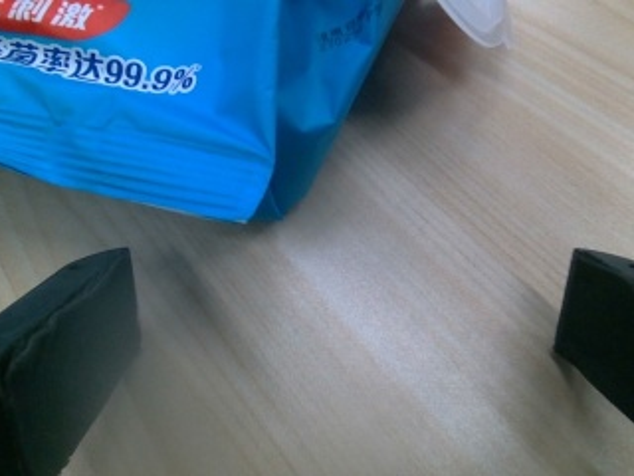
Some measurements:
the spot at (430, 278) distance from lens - 105 millimeters
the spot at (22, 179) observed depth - 114 millimeters
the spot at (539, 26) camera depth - 149 millimeters
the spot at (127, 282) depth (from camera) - 78 millimeters
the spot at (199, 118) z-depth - 81 millimeters
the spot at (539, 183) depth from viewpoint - 120 millimeters
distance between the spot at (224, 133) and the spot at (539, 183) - 89 millimeters
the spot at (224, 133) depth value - 79 millimeters
